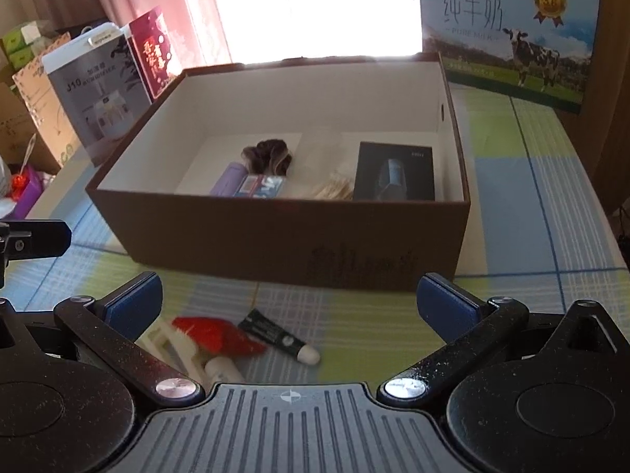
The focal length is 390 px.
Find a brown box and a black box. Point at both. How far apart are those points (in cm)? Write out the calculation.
Brown box: pixel (228, 241), depth ≈ 34.2 cm
Black box: pixel (391, 172), depth ≈ 38.4 cm
Offset across the image ≈ 16.7 cm
Depth offset = 38.4 − 34.2 = 4.2 cm
Straight-line distance = √(offset across the image² + depth offset²) = √(16.7² + 4.2²) = 17.2 cm
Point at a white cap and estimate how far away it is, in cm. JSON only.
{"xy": [310, 354], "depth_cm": 30.0}
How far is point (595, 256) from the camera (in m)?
0.310
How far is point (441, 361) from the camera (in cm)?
6.5
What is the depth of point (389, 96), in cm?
47.7
